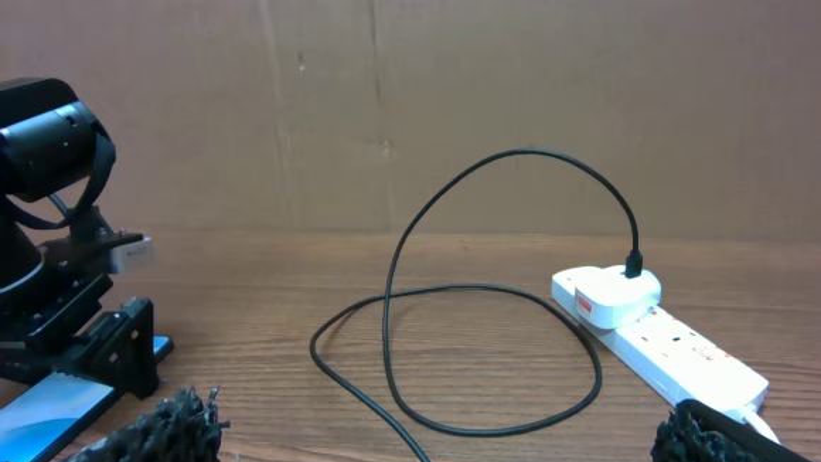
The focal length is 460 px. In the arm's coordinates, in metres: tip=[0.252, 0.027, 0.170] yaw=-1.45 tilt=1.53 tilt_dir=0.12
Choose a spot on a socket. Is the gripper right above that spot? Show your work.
Socket: pixel (666, 340)
Where the gripper would land: below the picture
Error right in the picture: about 0.166 m
Error up in the picture: about 0.225 m
Picture right, in the arm's axes = (cos(yaw), sin(yaw)) = (cos(-1.45), sin(-1.45)) = (0.121, -0.993)
Picture up, in the arm's axes = (-sin(yaw), cos(yaw)) = (0.993, 0.121)
Move = error right * picture right + error up * picture up = 0.166 * (0.121, -0.993) + 0.225 * (0.993, 0.121) = (0.244, -0.138) m
Goal = tip + move = (0.252, 0.027) + (0.244, -0.138) = (0.496, -0.111) m
Distance to move = sqrt(0.244^2 + (-0.138)^2) = 0.280 m
Lined up (within 0.02 m)? 0.280 >= 0.02, so no
